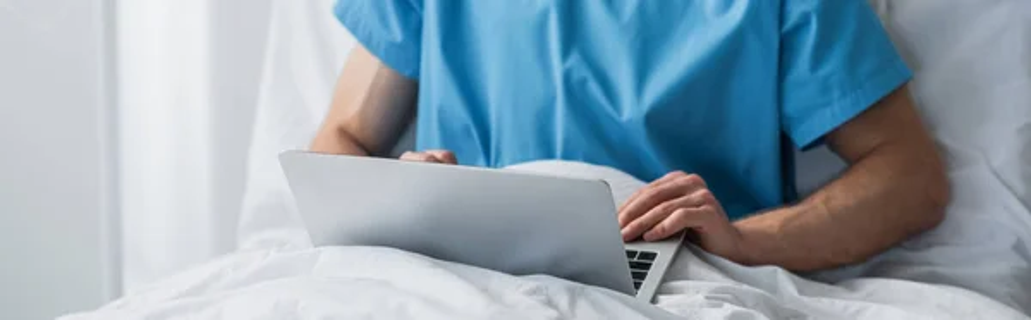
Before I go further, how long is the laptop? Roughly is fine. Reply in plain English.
Roughly 1 foot.
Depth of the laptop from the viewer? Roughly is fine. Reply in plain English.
5 feet from the camera.
